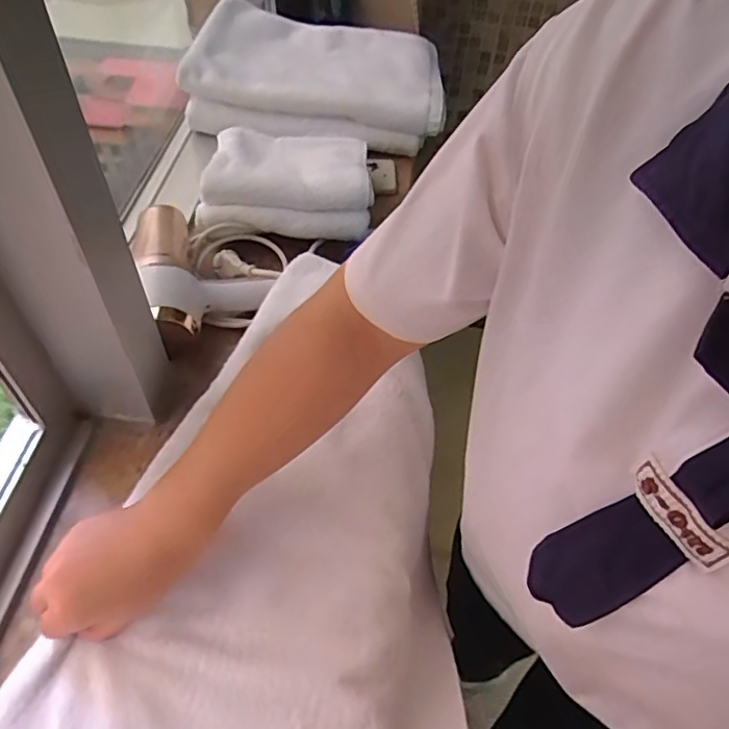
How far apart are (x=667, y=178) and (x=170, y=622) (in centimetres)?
43.6

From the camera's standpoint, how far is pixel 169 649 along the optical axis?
1.432ft

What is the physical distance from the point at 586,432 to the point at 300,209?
0.498m

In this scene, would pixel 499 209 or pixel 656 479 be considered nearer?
pixel 656 479

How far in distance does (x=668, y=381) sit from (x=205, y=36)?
2.936 feet

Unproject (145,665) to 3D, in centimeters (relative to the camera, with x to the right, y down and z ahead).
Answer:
(-16.2, 22.2, 43.1)

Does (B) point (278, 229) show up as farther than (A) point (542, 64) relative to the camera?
Yes

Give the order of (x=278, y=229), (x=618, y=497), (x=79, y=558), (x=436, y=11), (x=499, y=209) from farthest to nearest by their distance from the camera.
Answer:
(x=436, y=11), (x=278, y=229), (x=79, y=558), (x=499, y=209), (x=618, y=497)

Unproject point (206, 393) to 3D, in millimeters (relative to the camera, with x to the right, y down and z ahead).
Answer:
(-154, 28, 570)

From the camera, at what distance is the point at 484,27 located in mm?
1302

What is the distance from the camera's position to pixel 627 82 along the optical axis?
247 millimetres

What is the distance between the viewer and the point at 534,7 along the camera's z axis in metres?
1.278

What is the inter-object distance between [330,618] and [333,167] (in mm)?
529

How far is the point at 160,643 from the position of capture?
43.9 cm

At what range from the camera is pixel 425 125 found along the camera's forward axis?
858 mm

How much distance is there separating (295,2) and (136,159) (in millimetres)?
470

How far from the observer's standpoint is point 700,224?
0.675ft

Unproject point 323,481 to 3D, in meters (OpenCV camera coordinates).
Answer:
(-0.036, 0.102, 0.509)

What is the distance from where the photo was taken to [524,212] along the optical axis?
30.6 cm

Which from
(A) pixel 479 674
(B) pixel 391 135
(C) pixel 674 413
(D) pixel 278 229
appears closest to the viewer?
(C) pixel 674 413

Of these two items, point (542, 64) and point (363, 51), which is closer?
point (542, 64)

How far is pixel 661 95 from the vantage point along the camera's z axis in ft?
0.784

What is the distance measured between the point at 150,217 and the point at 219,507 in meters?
0.410
